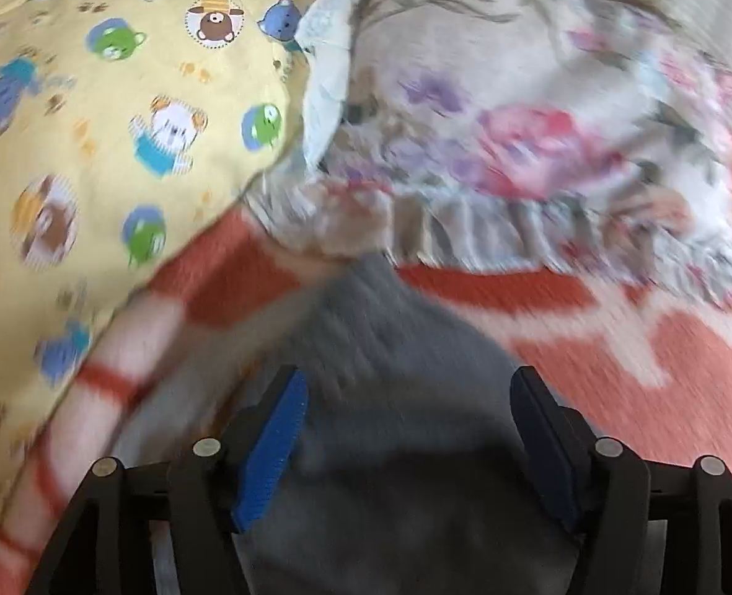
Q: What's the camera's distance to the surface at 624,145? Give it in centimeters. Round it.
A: 19 cm
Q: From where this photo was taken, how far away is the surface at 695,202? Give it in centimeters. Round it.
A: 19 cm
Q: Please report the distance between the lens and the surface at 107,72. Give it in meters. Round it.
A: 0.10 m
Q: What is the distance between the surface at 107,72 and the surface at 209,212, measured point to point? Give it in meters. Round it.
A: 0.09 m
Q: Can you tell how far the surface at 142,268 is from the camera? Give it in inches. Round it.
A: 6 in
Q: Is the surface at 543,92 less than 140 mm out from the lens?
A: nope
